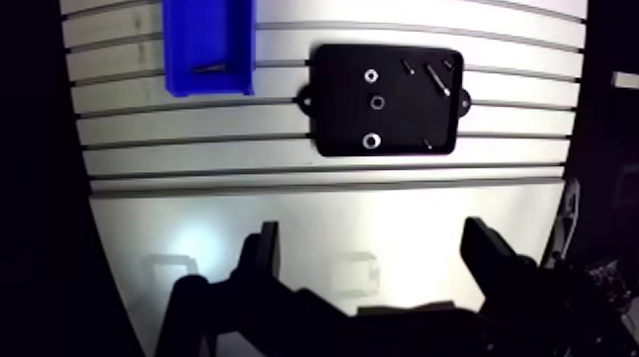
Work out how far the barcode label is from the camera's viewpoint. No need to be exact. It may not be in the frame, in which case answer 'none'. none
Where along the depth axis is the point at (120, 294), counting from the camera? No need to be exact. 60 centimetres
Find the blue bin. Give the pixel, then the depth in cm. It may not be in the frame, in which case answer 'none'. (207, 36), 45 centimetres
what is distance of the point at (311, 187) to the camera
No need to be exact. 55 centimetres
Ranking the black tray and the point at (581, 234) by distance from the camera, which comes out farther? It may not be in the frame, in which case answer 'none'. the point at (581, 234)
